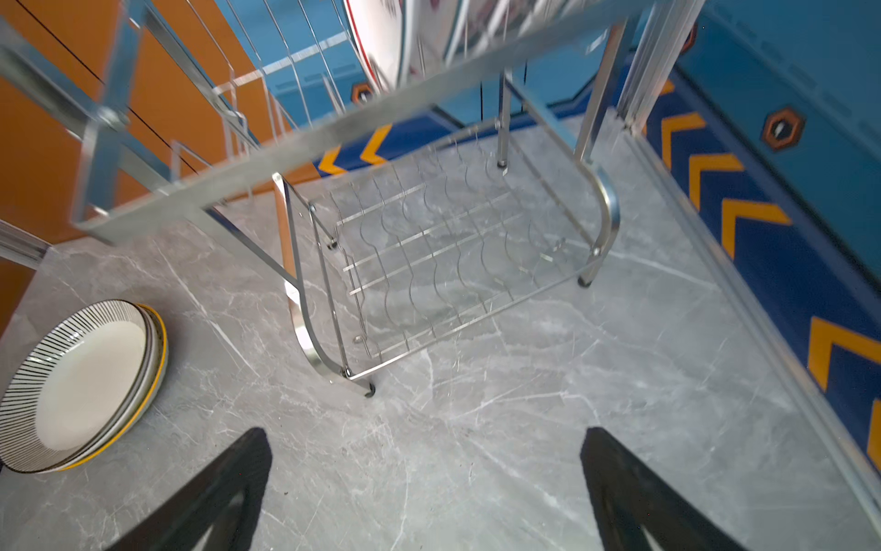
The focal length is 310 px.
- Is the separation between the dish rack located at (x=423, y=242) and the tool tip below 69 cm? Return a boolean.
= true
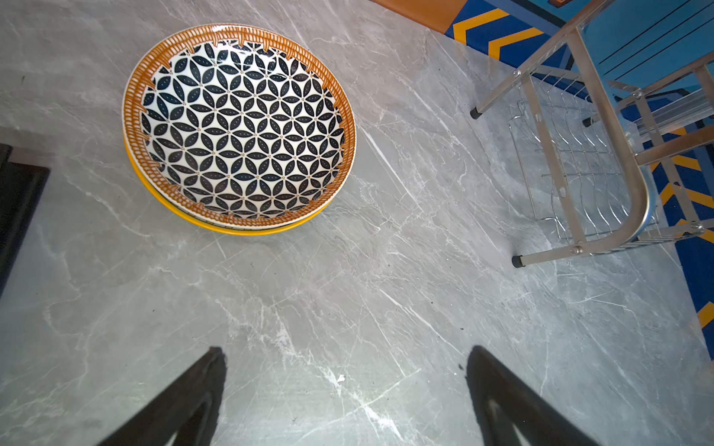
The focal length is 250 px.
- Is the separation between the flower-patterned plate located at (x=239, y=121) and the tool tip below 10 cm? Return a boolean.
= false
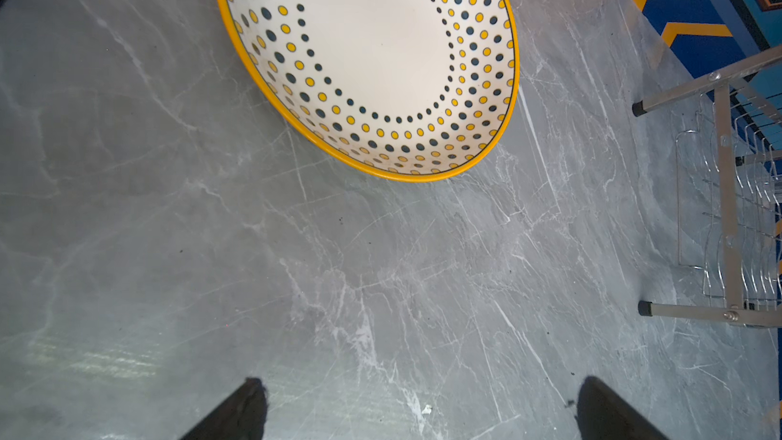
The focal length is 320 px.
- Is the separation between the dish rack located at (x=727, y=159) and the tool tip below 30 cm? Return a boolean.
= false
